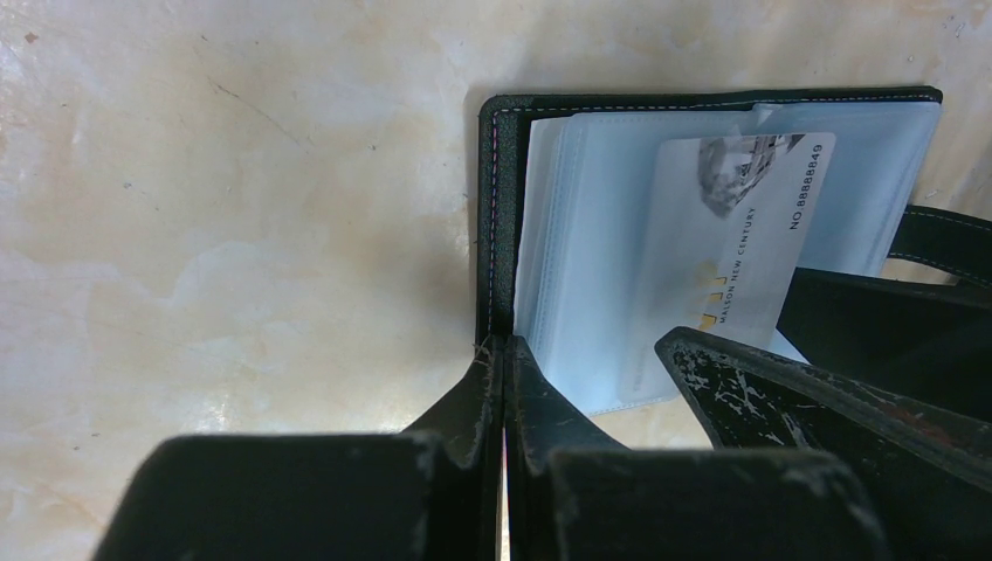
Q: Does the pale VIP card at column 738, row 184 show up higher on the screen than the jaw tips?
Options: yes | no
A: yes
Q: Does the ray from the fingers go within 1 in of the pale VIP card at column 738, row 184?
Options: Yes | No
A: No
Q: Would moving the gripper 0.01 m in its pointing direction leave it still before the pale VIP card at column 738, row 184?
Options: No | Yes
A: Yes
